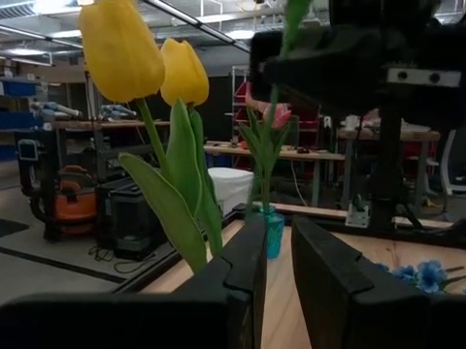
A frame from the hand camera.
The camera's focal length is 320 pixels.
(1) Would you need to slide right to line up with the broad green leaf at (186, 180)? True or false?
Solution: False
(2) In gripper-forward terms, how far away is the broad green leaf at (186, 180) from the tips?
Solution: 7.2 cm
